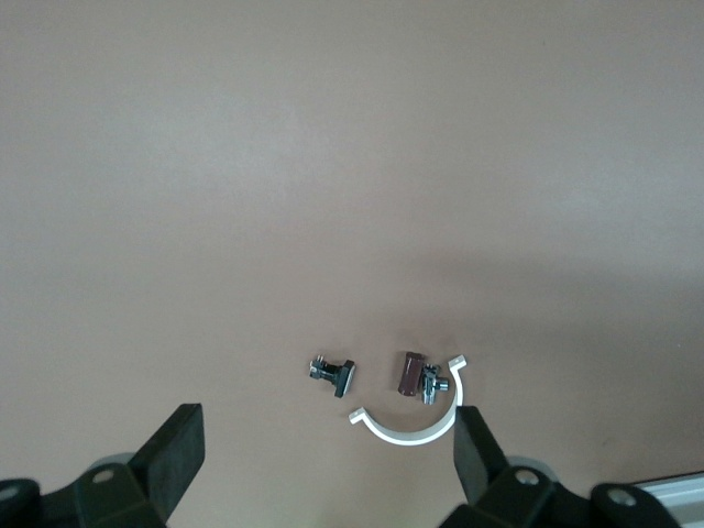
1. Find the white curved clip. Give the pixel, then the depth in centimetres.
410,438, 66 centimetres
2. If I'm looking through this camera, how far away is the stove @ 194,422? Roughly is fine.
The camera can't see the stove from here.
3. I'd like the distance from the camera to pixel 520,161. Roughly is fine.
60 centimetres
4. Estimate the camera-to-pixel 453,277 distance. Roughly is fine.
63 centimetres
